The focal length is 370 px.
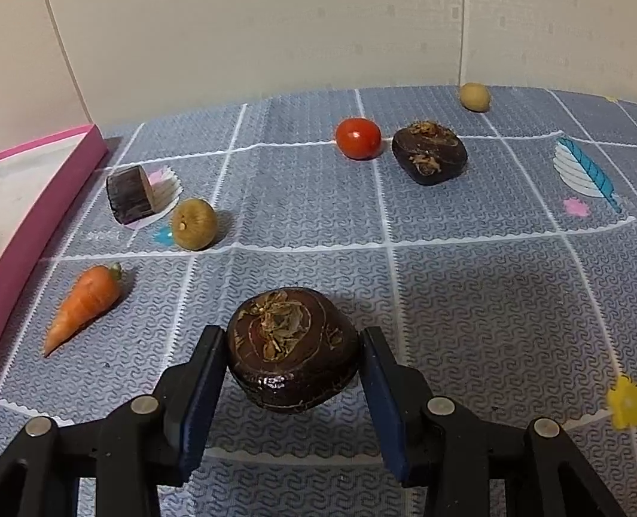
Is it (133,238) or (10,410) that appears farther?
(133,238)

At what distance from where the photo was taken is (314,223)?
201 mm

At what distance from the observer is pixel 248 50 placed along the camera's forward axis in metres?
0.287

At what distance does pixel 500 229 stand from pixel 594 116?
0.753 ft

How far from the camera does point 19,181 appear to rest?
0.901 ft

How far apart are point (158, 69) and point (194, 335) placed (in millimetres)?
268

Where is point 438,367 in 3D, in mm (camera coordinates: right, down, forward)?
(48, 44, 139)

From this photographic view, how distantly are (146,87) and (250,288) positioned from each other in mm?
261

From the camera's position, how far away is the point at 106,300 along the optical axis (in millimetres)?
162

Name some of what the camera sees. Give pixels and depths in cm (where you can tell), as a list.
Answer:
- tray (11,234)
- yellow-brown fruit (194,223): 18.0 cm
- small beige ball (474,97): 26.5 cm
- dark brown fruit (287,348): 10.6 cm
- purple chunk (130,192): 19.9 cm
- tomato (357,138): 22.4 cm

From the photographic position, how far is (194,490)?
0.364 feet

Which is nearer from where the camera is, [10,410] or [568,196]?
[10,410]

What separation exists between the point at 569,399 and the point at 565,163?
177 mm

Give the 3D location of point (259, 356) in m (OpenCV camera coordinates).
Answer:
(-0.017, 0.029, 0.105)

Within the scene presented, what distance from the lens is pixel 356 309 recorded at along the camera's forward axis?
0.161 m

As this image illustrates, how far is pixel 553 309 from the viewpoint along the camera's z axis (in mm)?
148

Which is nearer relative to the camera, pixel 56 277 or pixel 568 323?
pixel 568 323

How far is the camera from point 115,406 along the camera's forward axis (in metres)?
0.134
